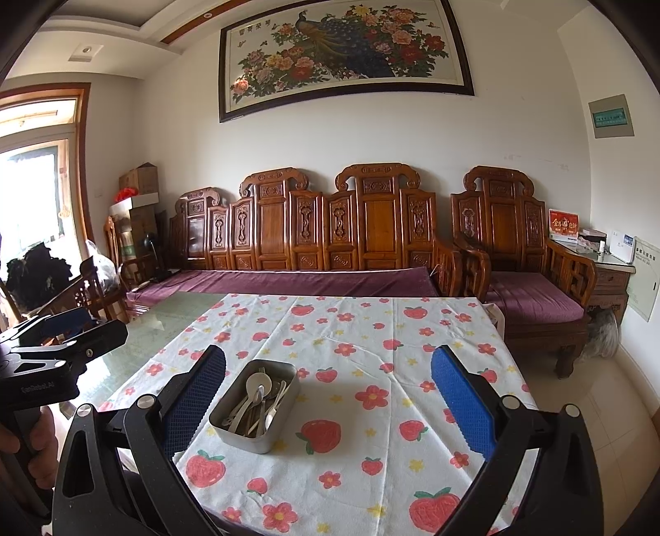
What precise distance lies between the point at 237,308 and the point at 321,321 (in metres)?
0.349

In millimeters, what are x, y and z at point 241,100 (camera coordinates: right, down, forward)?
(-652, -1256, 1506)

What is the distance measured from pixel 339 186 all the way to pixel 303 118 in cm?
54.6

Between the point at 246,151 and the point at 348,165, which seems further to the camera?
the point at 246,151

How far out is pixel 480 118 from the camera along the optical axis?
1214 millimetres

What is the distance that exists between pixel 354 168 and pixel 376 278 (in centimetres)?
69.4

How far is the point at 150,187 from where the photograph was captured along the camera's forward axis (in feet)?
5.974

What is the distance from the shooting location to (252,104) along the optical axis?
1.504 m

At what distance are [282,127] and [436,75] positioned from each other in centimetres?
109.9

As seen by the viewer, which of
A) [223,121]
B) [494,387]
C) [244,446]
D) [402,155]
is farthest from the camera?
[223,121]

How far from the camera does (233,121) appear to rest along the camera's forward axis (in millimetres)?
1592

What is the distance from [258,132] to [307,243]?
894 mm

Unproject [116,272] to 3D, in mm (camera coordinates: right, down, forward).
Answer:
(-1719, 12, 1510)

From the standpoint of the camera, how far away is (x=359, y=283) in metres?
1.336

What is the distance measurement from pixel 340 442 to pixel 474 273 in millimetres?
957

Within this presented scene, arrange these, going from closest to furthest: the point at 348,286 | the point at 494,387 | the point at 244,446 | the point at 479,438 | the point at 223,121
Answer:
the point at 479,438
the point at 244,446
the point at 494,387
the point at 348,286
the point at 223,121

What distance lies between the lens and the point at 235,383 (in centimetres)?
46.5

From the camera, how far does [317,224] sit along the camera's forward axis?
160.0cm

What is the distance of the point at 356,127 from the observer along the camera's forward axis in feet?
4.728

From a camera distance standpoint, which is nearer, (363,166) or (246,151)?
(363,166)

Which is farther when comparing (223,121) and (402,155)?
(223,121)

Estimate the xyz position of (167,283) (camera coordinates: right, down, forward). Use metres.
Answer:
(-1.191, 0.101, 1.589)

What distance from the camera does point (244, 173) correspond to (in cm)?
170.2
